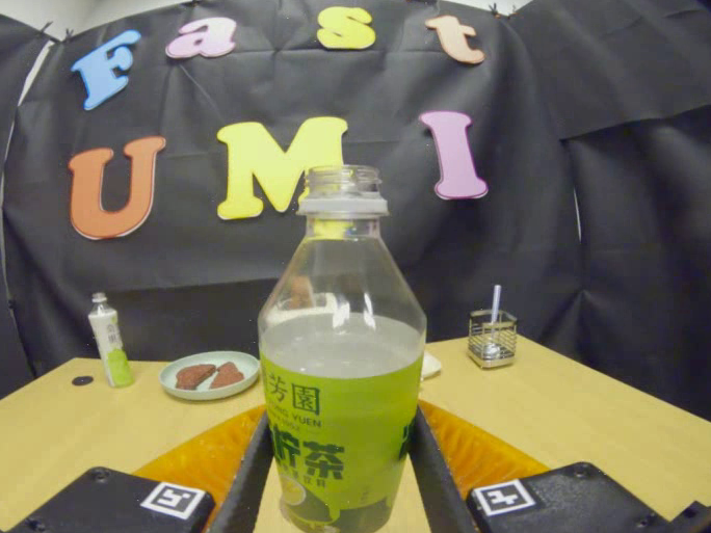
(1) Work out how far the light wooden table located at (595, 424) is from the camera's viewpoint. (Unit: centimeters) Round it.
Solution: I'd estimate 31 cm.
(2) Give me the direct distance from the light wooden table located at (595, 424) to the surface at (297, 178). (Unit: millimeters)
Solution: It's about 822 mm.
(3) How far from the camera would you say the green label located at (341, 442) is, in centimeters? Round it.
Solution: About 10 cm.
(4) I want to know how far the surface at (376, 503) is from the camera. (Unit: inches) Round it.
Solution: Its depth is about 5 in.
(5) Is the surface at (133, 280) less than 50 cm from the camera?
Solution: No
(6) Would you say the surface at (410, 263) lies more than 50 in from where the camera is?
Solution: No
